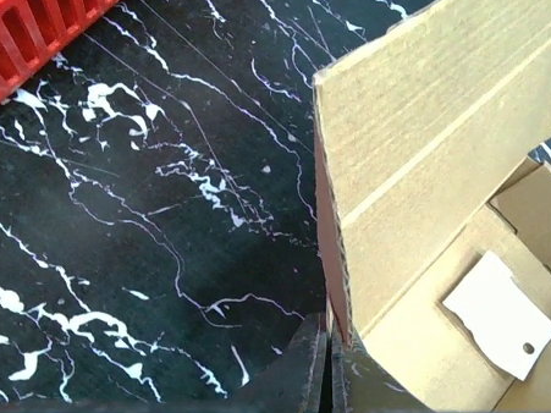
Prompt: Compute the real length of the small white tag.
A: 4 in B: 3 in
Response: B: 3 in

